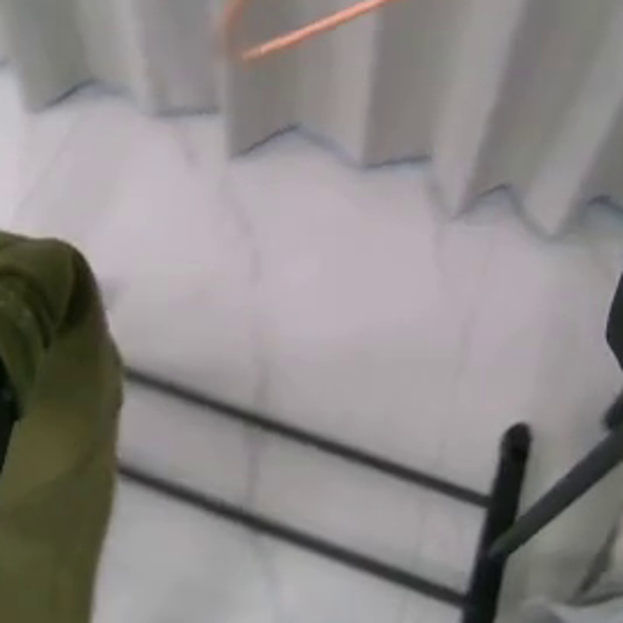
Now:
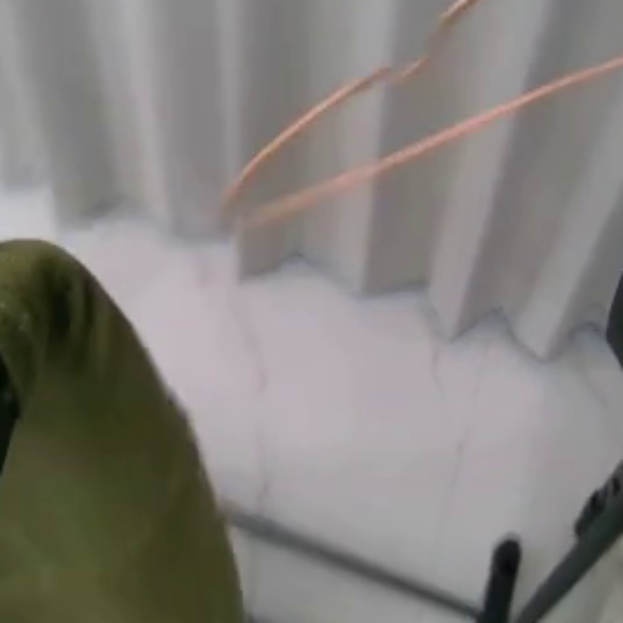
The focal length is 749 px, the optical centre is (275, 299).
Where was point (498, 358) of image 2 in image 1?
[506, 236]
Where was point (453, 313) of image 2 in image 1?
[459, 190]
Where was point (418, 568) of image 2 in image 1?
[425, 457]
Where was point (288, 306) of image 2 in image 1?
[281, 188]
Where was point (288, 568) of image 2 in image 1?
[289, 462]
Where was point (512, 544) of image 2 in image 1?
[521, 431]
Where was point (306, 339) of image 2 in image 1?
[302, 222]
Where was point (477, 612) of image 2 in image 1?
[486, 500]
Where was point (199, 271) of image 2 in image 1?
[184, 150]
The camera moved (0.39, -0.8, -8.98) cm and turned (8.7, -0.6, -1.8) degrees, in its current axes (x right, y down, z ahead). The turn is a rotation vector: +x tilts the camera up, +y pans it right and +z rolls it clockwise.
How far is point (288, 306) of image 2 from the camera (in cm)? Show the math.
Match in image 1: (281, 188)
Lens distortion: small
Without the rotation = (281, 188) rotated by (-8.7, 0.6, 1.8) degrees = (290, 303)
Parallax in y = 303 - 306 = -3 px, too small to triangulate
Estimated depth: about 147.7 cm
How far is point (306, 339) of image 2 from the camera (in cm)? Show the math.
Match in image 1: (302, 222)
Lens distortion: small
Without the rotation = (302, 222) rotated by (-8.7, 0.6, 1.8) degrees = (310, 337)
Parallax in x = 310 - 306 = 4 px, too small to triangulate
Estimated depth: about 142.8 cm
